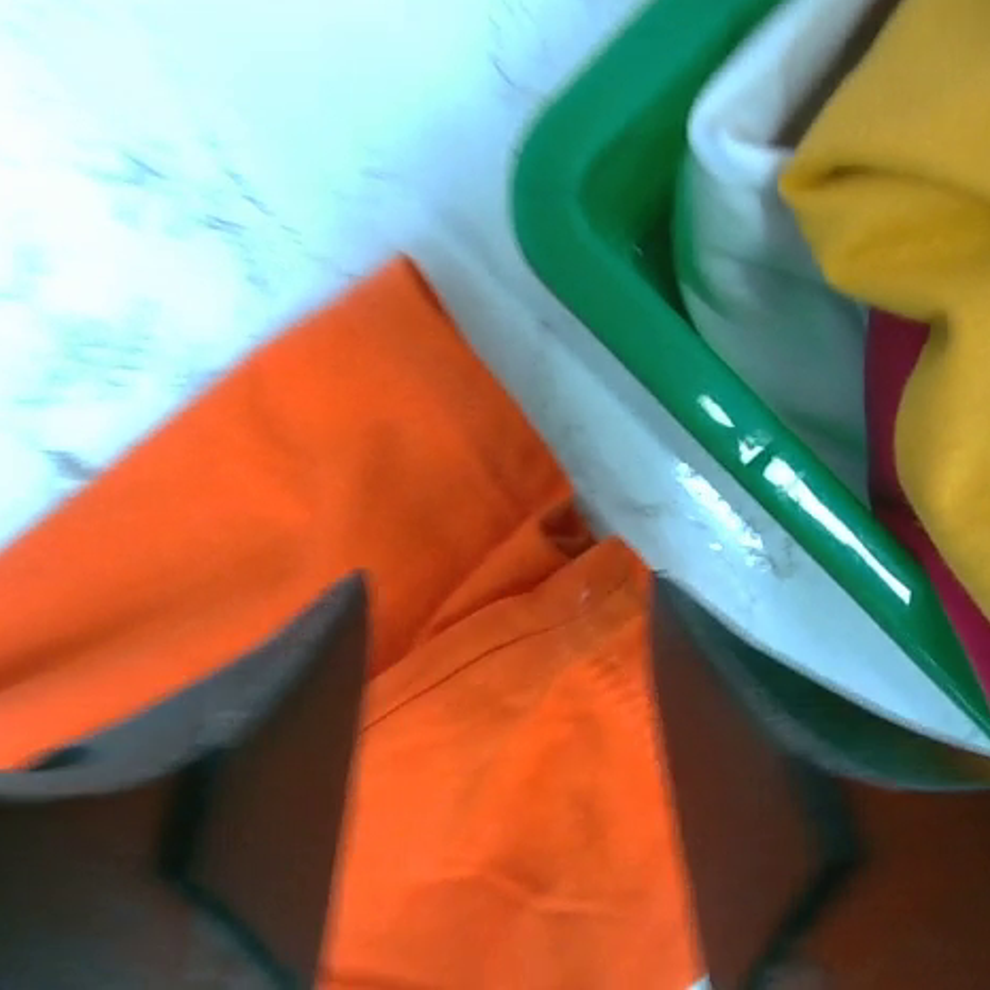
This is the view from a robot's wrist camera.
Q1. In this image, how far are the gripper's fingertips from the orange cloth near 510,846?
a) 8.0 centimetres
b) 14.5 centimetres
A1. a) 8.0 centimetres

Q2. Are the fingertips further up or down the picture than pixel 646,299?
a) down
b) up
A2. a) down

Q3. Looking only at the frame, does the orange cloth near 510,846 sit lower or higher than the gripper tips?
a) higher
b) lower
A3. b) lower

